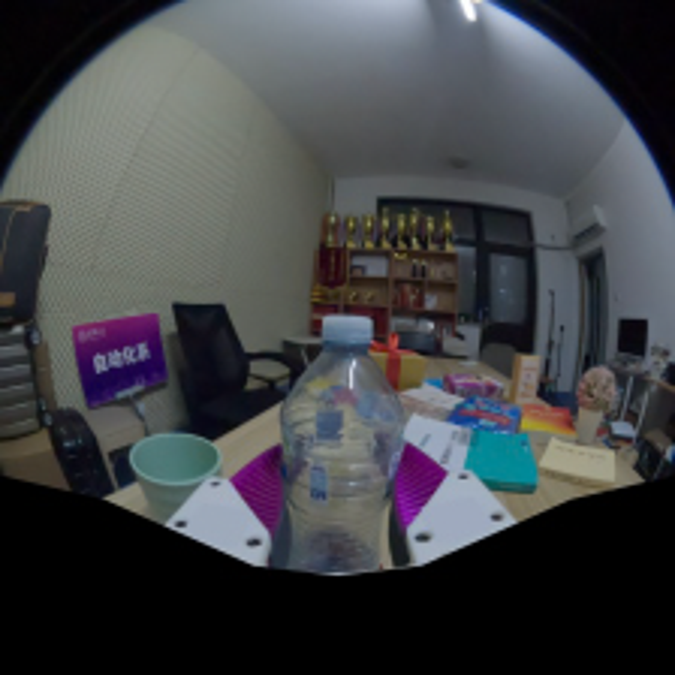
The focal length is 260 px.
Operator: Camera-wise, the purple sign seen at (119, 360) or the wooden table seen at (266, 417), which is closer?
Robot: the wooden table
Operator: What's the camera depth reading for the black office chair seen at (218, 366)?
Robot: 1.41 metres
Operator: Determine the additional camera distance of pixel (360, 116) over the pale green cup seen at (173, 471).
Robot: 1.78 metres
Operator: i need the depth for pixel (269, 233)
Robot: 2.33 metres
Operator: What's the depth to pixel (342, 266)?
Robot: 3.28 metres
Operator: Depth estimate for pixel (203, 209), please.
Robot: 1.51 metres
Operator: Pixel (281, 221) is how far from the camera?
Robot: 2.49 metres
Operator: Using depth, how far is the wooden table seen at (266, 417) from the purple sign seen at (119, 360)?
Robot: 1.12 metres
